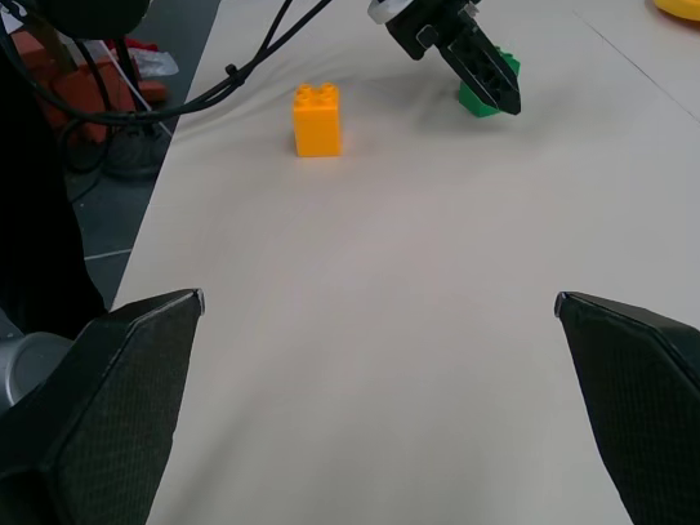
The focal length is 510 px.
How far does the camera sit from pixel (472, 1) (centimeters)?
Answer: 33.8 centimeters.
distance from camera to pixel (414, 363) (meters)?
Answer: 0.229 meters.
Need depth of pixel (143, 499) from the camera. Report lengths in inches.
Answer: 2.9 inches.
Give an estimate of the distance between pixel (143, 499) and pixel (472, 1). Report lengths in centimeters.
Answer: 35.5 centimeters.
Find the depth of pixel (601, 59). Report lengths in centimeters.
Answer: 47.1 centimeters.
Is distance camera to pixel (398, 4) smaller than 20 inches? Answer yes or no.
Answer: Yes.
